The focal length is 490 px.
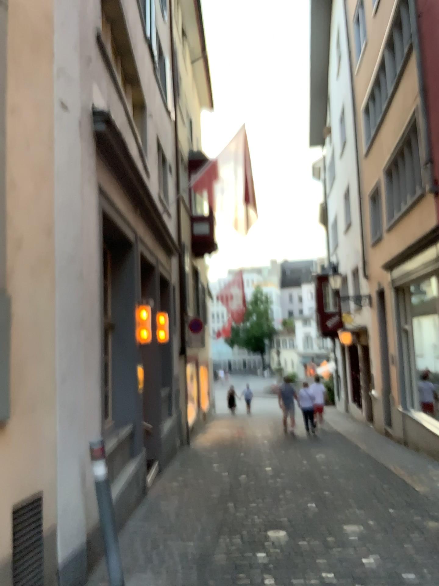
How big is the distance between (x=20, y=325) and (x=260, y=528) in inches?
112

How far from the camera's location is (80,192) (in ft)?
13.1

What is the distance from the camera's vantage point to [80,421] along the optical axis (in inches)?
148

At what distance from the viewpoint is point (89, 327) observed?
164 inches

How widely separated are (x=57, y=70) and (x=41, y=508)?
2.96 metres

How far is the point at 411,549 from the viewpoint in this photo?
3.82m

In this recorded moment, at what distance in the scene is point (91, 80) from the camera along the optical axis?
14.4 ft

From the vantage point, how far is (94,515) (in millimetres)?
3590

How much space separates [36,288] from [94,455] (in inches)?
51.8

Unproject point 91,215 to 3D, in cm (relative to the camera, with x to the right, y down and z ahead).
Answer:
(-112, -63, 434)

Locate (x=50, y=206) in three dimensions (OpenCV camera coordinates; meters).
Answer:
(-1.14, -0.55, 3.34)

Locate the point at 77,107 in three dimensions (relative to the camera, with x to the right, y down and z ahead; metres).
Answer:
(-1.12, -1.42, 3.92)

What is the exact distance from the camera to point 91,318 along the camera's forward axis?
4.25 m

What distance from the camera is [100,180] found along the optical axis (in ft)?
15.7

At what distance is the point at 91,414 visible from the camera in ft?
13.4

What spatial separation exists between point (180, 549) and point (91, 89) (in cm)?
403

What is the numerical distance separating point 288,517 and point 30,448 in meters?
2.64
